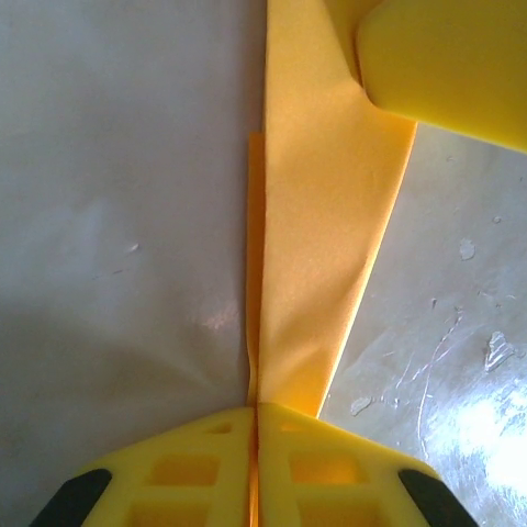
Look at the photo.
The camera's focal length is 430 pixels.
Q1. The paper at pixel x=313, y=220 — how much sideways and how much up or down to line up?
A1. right by 0.012 metres, up by 0.042 metres

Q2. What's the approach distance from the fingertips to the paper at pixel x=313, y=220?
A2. around 0.013 metres

